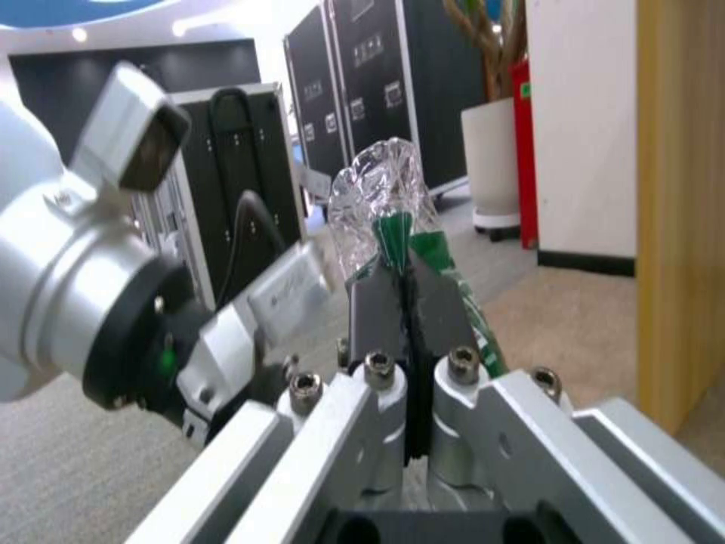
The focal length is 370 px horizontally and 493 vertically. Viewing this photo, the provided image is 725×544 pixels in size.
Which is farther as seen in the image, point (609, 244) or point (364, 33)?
point (364, 33)

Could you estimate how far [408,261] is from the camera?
4.87 inches

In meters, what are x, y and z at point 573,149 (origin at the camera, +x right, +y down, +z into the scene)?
(0.699, -0.297, 1.174)

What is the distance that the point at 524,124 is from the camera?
1.452m

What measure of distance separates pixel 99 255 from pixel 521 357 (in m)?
0.939

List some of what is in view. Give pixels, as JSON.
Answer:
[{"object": "bottle", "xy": [381, 185]}]

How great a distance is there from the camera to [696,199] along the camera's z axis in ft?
1.723

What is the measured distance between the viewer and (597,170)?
1.127 metres

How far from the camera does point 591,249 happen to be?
1.194 meters

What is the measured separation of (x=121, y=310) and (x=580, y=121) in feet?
4.321

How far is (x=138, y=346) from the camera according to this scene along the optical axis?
0.160 meters

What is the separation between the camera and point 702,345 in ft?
1.909

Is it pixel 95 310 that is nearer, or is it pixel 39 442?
pixel 95 310

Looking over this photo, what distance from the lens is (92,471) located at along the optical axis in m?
0.968

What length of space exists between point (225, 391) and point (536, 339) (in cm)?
97.5

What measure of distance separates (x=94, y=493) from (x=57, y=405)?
700 millimetres

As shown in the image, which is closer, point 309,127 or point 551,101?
point 551,101

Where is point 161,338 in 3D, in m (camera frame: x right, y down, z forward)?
(-0.090, 0.023, 0.166)
